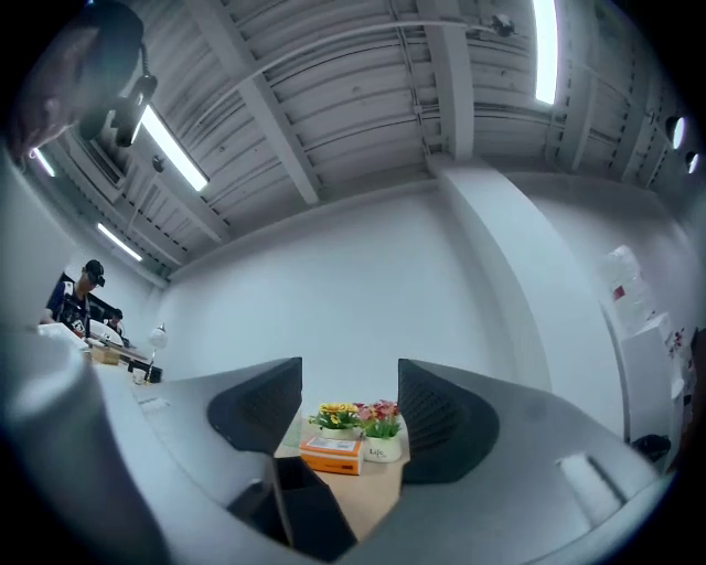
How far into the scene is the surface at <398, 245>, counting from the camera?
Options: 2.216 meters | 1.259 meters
1.259 meters
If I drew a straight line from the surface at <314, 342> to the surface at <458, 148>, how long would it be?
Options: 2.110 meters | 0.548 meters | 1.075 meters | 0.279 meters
2.110 meters
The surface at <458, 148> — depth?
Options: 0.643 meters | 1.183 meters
1.183 meters
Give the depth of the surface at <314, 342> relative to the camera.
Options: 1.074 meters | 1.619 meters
1.074 meters
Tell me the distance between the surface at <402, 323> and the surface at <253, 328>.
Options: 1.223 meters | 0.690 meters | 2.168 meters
1.223 meters
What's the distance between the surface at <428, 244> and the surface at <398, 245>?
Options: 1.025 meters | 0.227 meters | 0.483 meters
0.227 meters
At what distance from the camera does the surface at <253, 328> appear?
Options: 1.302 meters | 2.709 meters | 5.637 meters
1.302 meters
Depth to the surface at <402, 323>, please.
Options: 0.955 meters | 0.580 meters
0.955 meters
